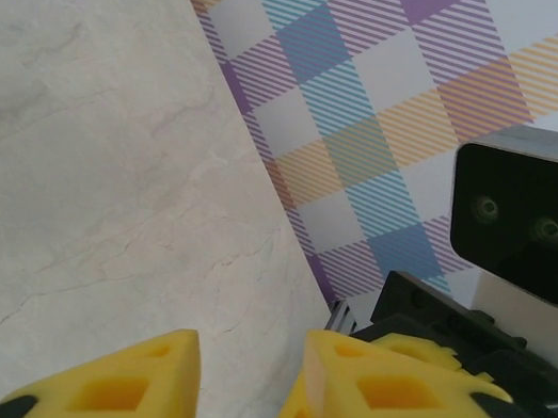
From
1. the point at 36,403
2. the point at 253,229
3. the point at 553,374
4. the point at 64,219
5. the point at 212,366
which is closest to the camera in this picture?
the point at 36,403

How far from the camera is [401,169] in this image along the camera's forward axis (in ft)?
2.083

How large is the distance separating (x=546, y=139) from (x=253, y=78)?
593 millimetres

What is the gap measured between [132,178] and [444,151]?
1.429ft

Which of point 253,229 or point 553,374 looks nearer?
point 553,374

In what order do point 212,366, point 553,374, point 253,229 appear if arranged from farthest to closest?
point 253,229
point 212,366
point 553,374

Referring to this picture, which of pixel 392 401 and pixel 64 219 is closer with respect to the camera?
pixel 392 401

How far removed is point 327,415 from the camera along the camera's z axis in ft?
0.242

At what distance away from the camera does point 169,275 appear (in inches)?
15.37

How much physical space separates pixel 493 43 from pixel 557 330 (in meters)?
0.504

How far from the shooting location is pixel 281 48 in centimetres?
64.3

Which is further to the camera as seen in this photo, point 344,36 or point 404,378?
point 344,36

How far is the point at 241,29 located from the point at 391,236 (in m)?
0.404

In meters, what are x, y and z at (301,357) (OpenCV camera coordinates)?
(0.028, 0.191, 0.549)

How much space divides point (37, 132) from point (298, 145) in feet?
1.409

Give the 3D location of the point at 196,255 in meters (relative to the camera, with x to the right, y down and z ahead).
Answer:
(-0.086, 0.048, 0.433)

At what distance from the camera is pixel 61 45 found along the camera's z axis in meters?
0.361

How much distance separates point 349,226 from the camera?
0.690m

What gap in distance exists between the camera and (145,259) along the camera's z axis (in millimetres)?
371

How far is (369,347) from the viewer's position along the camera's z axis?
8.2 centimetres

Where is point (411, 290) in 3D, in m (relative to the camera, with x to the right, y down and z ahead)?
(0.050, 0.031, 0.164)

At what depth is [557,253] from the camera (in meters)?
0.122

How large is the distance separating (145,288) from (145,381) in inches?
12.20
